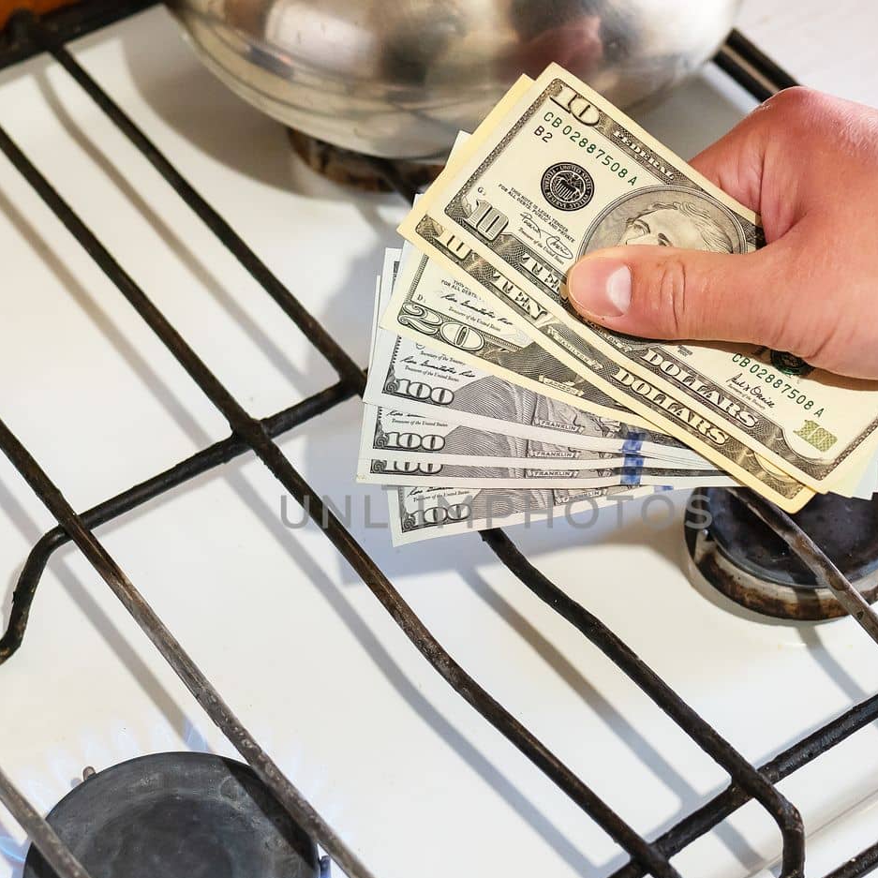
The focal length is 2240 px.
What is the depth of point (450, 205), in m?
0.74
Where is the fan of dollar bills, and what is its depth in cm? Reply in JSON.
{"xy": [565, 375], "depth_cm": 72.8}
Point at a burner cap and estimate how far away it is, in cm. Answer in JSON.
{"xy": [177, 873], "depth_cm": 64.5}
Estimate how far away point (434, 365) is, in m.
0.72
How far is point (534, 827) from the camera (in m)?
0.67
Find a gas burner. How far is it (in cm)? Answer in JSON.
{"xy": [781, 571], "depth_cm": 70.6}
